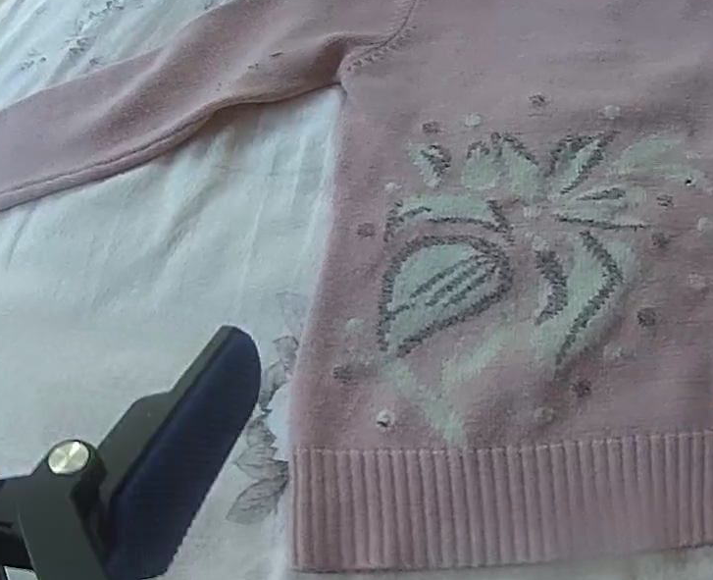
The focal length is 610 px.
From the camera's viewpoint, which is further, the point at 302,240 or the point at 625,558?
the point at 302,240

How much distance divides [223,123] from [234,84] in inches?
1.29

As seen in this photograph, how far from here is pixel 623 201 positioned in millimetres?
381

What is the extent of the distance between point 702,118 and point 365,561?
39.7 cm

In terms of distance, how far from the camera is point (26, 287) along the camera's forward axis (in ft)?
1.445

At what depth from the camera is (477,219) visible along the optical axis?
401 millimetres

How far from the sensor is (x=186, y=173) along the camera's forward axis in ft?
1.520

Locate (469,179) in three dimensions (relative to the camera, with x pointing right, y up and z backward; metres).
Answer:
(0.079, 0.078, -0.413)

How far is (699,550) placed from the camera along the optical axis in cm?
30.6

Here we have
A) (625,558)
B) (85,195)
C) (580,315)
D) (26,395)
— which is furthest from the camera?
(85,195)

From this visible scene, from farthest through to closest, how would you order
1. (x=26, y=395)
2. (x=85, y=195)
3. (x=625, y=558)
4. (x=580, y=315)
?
1. (x=85, y=195)
2. (x=26, y=395)
3. (x=580, y=315)
4. (x=625, y=558)

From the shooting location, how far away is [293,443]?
37.3cm

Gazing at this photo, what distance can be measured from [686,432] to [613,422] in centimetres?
4.8

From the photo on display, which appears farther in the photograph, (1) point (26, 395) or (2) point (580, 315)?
(1) point (26, 395)

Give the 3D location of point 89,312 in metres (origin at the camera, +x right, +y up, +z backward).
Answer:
(-0.205, -0.025, -0.429)

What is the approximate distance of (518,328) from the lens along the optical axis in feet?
1.220

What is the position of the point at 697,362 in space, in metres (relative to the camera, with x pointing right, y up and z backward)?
(0.213, -0.055, -0.340)

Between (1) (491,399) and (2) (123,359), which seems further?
(2) (123,359)

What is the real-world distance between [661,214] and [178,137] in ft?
1.239

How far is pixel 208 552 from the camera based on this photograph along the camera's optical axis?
0.363 meters

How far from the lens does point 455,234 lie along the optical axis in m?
0.401

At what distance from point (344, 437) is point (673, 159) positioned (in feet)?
0.985

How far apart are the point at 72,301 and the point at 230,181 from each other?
0.525 feet
